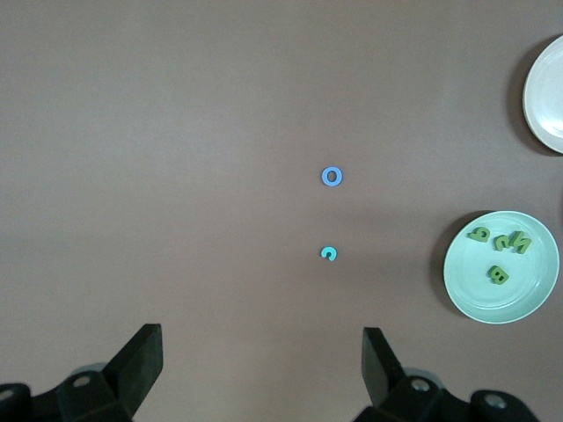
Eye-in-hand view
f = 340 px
**Question:** How far into the scene is point column 517, row 258, counting from the camera, in cm? Digits only.
**Answer:** 59.2

**Question:** Range to point column 90, row 69, in cm? Digits only.
**Answer:** 54.6

**Question:** Give me the range from the camera to point column 85, row 105. Measure in cm. Digits only.
**Answer:** 55.3

**Question:** Range to point column 20, row 219, in cm? Digits only.
**Answer:** 57.3

**Question:** What is the depth value of point column 249, row 350, in cm? Digits only.
**Answer:** 61.2

